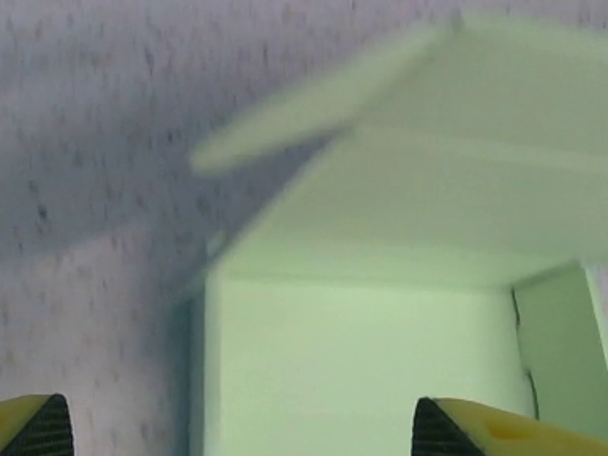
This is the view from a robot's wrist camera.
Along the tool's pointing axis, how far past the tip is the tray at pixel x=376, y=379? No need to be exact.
5 in
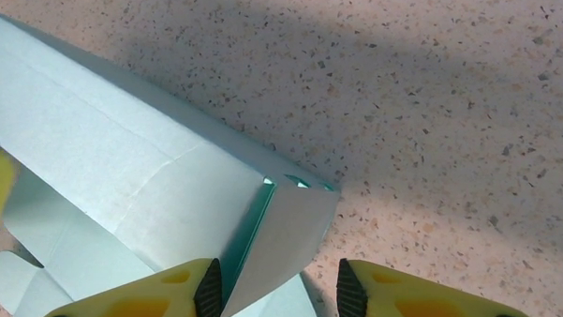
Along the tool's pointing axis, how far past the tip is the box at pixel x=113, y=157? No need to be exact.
1 in
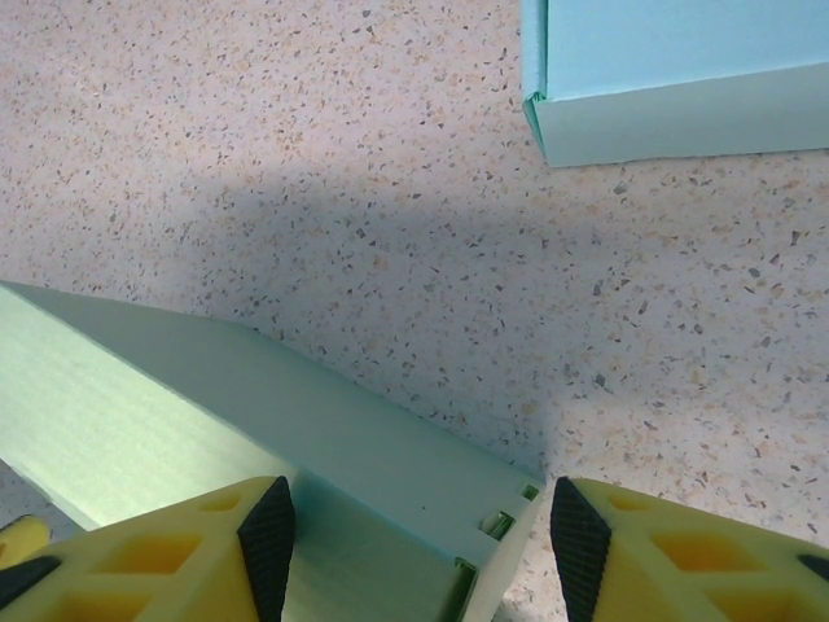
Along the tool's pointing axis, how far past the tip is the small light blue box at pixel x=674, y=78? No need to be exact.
3 in
